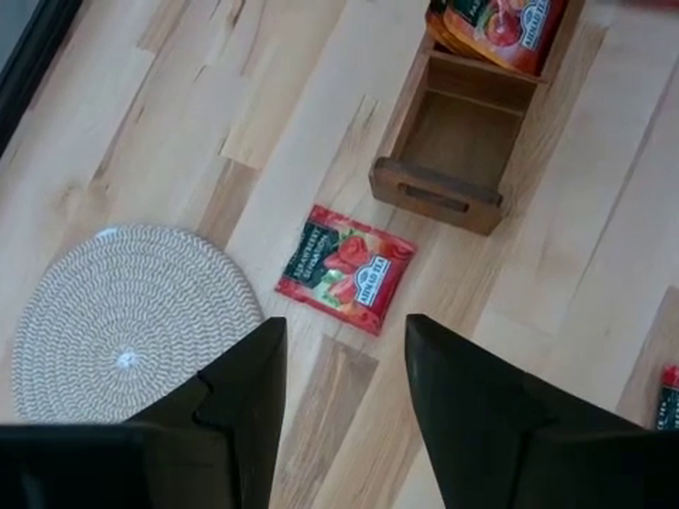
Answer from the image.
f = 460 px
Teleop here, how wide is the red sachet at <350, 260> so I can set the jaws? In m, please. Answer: Just about 0.071m.
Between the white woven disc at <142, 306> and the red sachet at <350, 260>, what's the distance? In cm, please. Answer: Straight line: 15.1cm.
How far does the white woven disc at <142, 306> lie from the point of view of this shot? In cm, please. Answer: Somewhere near 32.7cm.
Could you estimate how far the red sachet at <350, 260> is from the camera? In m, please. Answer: Approximately 0.304m.
